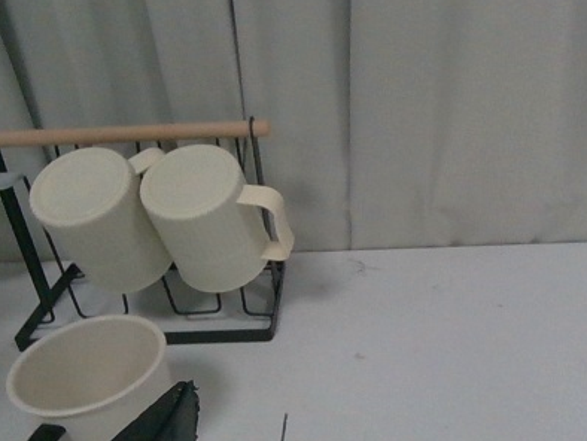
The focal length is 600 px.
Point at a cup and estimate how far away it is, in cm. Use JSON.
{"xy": [203, 207], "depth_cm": 42.1}
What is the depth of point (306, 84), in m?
0.52
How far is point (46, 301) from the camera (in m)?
0.54
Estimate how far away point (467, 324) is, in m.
0.54
